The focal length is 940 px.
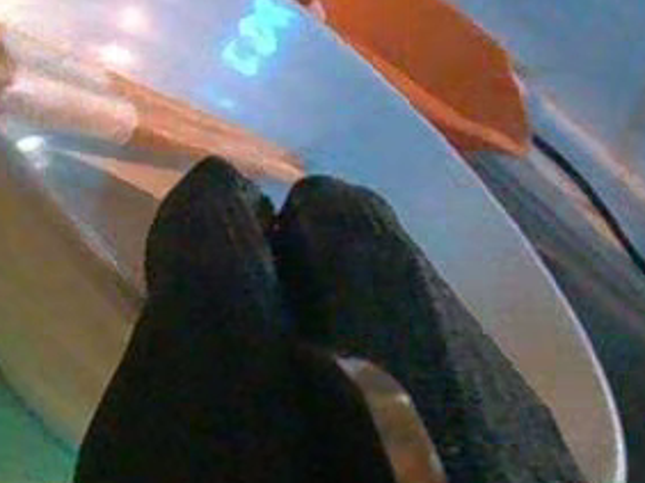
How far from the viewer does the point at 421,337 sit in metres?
0.073

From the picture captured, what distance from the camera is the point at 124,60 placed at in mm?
211

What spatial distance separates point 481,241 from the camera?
0.237 meters

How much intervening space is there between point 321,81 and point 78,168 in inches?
4.43

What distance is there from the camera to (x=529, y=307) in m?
0.225

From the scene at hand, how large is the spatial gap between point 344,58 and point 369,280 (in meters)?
0.177

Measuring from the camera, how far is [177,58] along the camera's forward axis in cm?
22.3

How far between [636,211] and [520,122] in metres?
0.232

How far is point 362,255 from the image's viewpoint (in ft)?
0.267

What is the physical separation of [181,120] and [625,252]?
0.495 meters

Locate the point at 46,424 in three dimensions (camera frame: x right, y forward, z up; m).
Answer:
(-0.045, 0.149, -0.030)

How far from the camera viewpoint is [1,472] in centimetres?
15.3

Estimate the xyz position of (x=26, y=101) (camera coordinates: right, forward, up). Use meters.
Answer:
(-0.037, 0.110, 0.017)

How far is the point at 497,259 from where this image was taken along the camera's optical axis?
23.3 centimetres

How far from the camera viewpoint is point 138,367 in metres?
0.070

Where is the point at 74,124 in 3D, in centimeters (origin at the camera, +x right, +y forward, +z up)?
(-3.5, 12.5, 1.6)

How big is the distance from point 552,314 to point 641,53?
14.90 inches
